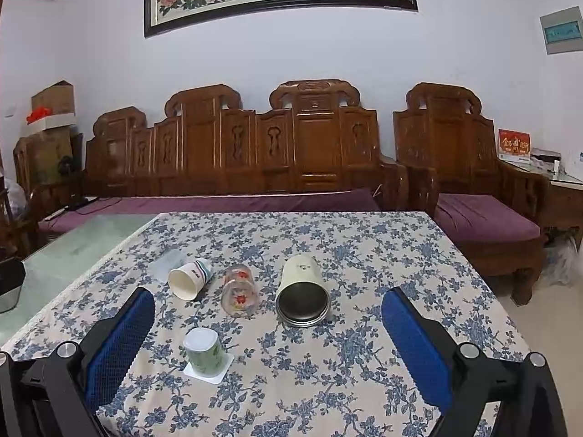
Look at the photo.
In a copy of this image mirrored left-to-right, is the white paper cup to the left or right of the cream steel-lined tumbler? right
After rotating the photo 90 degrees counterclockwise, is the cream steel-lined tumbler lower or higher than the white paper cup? higher
